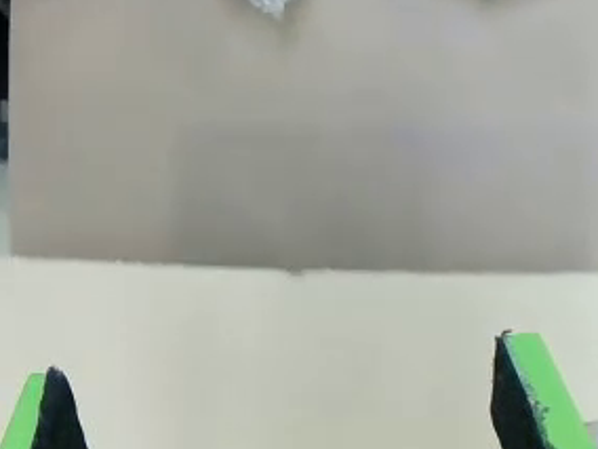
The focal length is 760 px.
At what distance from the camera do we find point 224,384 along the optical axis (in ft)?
1.017

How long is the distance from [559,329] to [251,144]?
199 mm

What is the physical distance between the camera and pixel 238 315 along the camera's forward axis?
0.305 metres

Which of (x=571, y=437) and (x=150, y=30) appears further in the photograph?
(x=150, y=30)

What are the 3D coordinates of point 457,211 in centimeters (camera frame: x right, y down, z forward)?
(8.4, -0.6, 39.6)

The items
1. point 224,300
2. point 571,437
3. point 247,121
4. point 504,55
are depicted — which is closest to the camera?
point 571,437

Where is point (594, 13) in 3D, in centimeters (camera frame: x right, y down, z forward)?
(15.9, -10.9, 37.4)

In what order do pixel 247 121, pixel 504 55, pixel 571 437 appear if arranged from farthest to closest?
pixel 247 121 > pixel 504 55 > pixel 571 437

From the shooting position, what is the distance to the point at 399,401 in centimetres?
29.8

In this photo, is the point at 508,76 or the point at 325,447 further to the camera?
the point at 508,76

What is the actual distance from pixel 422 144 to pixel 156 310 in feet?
0.553

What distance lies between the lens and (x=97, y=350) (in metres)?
0.318

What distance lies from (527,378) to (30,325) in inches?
9.97

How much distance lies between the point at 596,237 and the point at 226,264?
0.660 ft

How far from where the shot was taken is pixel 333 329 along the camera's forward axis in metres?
0.299

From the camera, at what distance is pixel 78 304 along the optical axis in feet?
1.042

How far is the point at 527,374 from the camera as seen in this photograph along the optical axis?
0.126m

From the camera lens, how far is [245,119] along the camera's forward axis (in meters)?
0.411

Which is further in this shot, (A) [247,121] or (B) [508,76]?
(A) [247,121]

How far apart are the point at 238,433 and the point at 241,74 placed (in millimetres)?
195

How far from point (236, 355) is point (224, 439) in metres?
0.038

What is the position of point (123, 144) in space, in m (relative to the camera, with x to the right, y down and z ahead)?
(-0.100, -0.045, 0.424)

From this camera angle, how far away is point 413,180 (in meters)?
0.399
